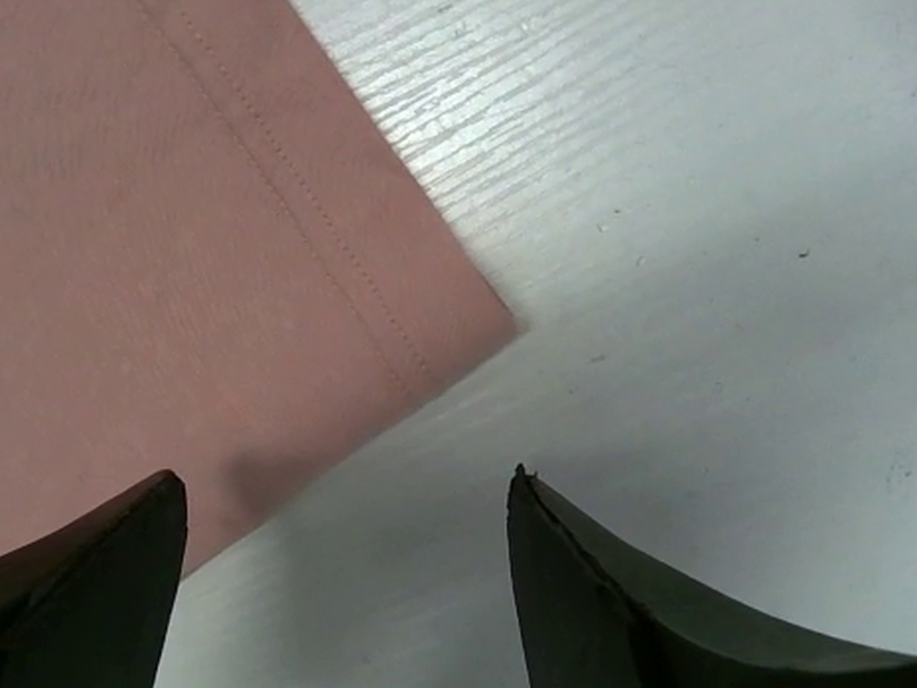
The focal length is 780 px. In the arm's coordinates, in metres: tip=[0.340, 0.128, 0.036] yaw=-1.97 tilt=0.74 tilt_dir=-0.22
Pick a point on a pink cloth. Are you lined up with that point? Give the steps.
Pink cloth: at (127, 243)
Spot straight below the gripper: (367, 466)
Offset right in the image ≈ -0.053 m
Offset up in the image ≈ 0.048 m
Image right, in the arm's axes = (cos(yaw), sin(yaw)) = (cos(-1.97), sin(-1.97)) = (-0.389, -0.921)
Image up, in the arm's axes = (-sin(yaw), cos(yaw)) = (0.921, -0.389)
Move = offset right × image right + offset up × image up = -0.053 × (-0.389, -0.921) + 0.048 × (0.921, -0.389) = (0.065, 0.030) m
Target = tip + move = (0.340, 0.128) + (0.065, 0.030) = (0.405, 0.158) m
Length of the move = √(0.065² + 0.030²) = 0.072 m
Lined up (within 0.02 m)? 0.072 ≥ 0.02, so no
